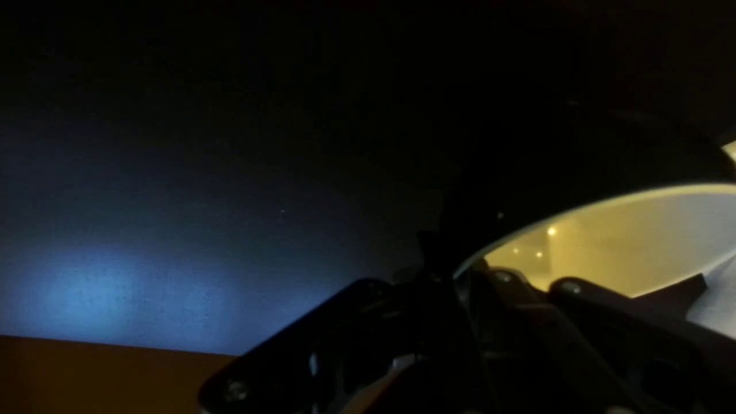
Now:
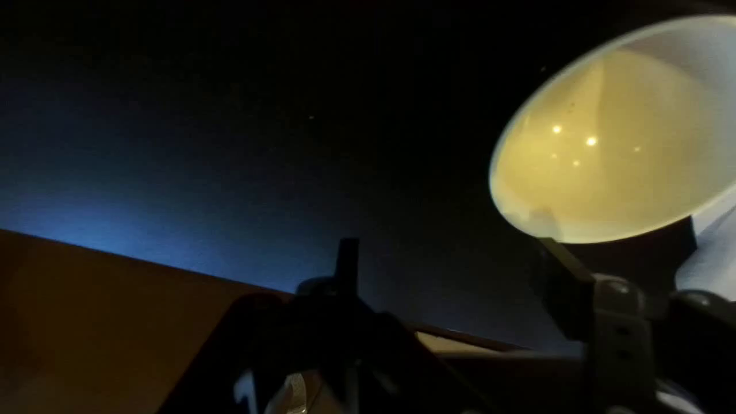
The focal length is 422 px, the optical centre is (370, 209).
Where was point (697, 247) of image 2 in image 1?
[707, 289]
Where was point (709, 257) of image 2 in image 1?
[721, 301]
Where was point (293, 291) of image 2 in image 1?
hidden
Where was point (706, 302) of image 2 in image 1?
on the gripper
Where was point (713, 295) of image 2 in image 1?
on the gripper
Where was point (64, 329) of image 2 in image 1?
[75, 386]
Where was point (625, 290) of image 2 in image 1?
on the gripper
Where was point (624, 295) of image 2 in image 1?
on the gripper
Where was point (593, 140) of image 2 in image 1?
moved
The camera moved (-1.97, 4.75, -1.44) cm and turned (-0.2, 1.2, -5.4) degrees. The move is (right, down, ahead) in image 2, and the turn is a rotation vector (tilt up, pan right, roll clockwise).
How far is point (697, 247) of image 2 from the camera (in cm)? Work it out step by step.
In image 1: (707, 289)
Lens distortion: small
With the camera's turn undone = (707, 289) rotated by (0.2, -1.2, 5.4) degrees = (684, 317)
Parallax in y = 317 − 247 = 70 px
Pixels from centre = 317 − 209 = 108 px
Depth = (focal length × move down − pixels from centre × move ahead) / parallax = (422 × 4.75 − 108 × (-1.44)) / 70 = (2004.5 − (-155.52)) / 70 = 2160.02 / 70 = 30.9 cm
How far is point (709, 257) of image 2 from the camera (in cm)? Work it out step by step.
In image 1: (721, 301)
Lens distortion: small
With the camera's turn undone = (721, 301) rotated by (0.2, -1.2, 5.4) degrees = (696, 330)
Parallax in y = 330 − 257 = 73 px
Pixels from centre = 330 − 209 = 121 px
Depth = (focal length × move down − pixels from centre × move ahead) / parallax = (422 × 4.75 − 121 × (-1.44)) / 73 = (2004.5 − (-174.24)) / 73 = 2178.74 / 73 = 29.8 cm
